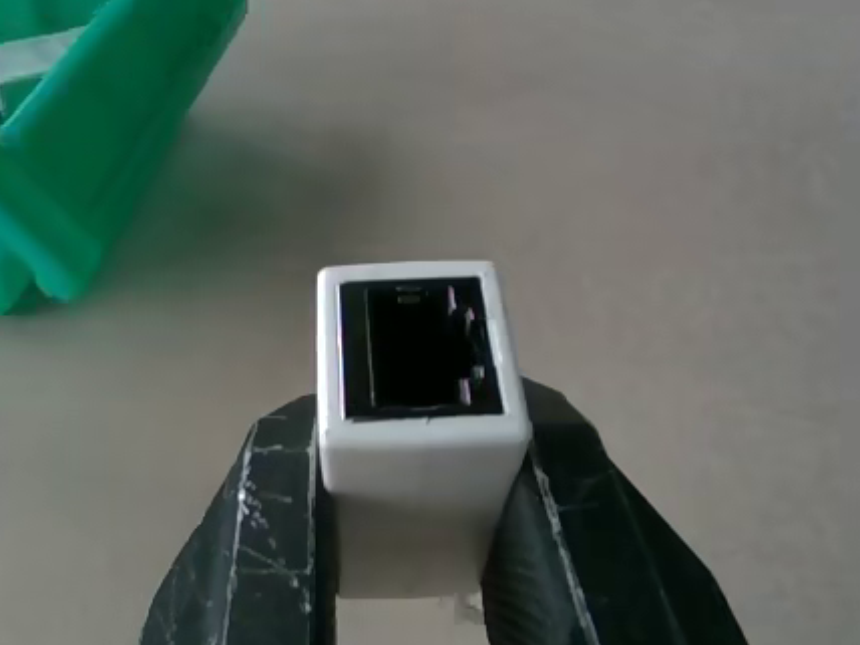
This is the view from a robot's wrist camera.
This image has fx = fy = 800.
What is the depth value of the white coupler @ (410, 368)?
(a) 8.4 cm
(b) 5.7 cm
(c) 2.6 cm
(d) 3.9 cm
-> (a)
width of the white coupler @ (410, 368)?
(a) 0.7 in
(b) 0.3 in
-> (a)
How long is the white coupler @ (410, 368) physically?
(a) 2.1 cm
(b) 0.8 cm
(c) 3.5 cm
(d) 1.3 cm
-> (c)
